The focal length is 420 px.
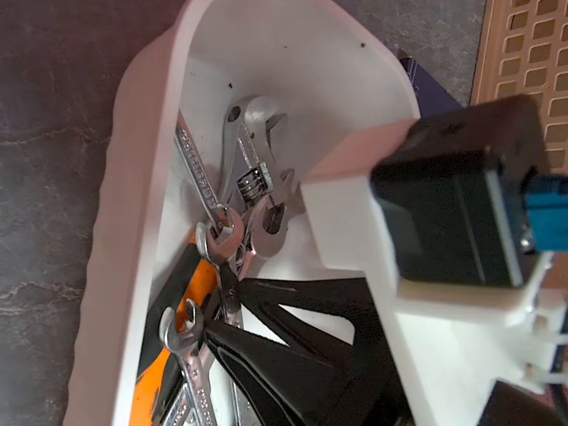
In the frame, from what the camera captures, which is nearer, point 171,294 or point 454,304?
point 454,304

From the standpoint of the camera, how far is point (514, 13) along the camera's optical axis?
1.514 feet

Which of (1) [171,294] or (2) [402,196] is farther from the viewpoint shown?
(1) [171,294]

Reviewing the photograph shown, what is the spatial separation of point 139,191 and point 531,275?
0.335ft

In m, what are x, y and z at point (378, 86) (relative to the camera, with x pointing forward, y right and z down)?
(0.231, 0.043, -0.058)

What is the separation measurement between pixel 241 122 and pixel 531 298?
0.497 feet

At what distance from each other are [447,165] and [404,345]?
0.045 meters

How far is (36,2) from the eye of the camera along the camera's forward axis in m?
0.155

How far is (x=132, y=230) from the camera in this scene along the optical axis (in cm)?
12.9

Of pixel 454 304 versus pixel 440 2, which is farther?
pixel 440 2

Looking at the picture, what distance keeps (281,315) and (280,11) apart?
0.126 metres

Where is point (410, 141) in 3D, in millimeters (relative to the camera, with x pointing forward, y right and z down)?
(109, 28, -15)

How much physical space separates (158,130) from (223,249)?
97mm

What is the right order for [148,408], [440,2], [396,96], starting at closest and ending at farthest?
[148,408], [396,96], [440,2]

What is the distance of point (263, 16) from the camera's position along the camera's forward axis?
18.3cm

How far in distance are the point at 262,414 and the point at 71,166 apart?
13.2 cm

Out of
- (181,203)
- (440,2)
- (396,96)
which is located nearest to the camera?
(181,203)

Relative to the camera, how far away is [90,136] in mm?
174

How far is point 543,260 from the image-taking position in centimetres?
10.9

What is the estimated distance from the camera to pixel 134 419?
6.92 inches

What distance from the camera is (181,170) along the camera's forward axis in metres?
0.208

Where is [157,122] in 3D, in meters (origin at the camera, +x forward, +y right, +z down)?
(0.128, -0.040, -0.026)

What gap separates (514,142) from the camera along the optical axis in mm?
100
